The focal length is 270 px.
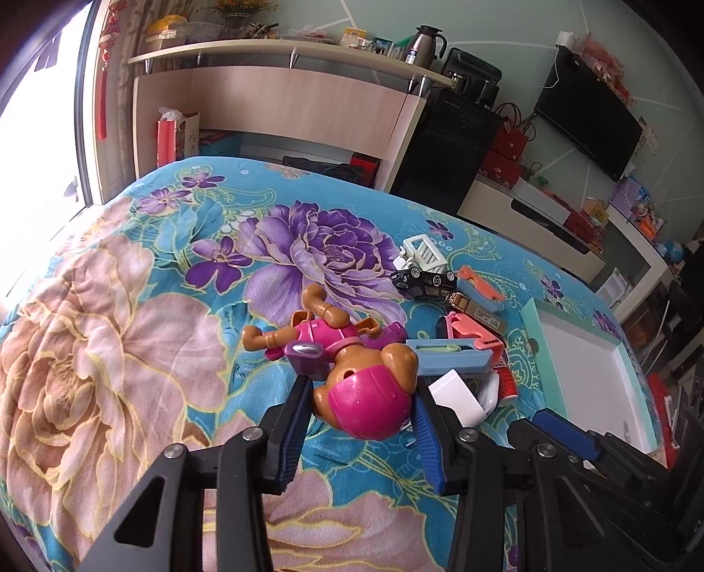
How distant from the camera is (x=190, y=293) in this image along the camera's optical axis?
206 millimetres

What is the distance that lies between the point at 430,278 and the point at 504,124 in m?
1.504

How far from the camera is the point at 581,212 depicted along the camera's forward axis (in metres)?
1.512

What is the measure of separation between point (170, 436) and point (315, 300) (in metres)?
0.129

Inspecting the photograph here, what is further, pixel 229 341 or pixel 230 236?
pixel 230 236

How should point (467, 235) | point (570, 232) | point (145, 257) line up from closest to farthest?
point (145, 257) < point (467, 235) < point (570, 232)

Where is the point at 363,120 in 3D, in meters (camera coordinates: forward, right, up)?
(1.226, 0.057, 0.865)

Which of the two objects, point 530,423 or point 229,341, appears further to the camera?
point 229,341

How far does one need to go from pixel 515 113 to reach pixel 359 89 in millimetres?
922

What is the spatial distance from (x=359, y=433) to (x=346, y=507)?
8.1cm

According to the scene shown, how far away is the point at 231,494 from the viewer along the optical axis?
0.046 meters

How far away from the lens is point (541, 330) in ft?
0.864

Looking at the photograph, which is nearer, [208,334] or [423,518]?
[423,518]

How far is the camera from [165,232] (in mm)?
245

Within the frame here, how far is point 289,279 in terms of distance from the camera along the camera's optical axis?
9.87 inches

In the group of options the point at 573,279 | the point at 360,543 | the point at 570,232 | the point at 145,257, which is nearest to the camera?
the point at 360,543

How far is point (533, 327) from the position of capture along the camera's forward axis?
281 mm

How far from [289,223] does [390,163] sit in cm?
87.4

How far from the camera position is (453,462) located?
0.215 ft

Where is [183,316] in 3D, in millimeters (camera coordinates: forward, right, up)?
(188, -136, -21)

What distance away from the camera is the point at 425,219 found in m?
0.413

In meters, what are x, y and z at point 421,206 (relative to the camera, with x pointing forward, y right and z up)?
(0.446, 0.118, 0.138)

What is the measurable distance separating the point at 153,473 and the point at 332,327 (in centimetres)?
9.6
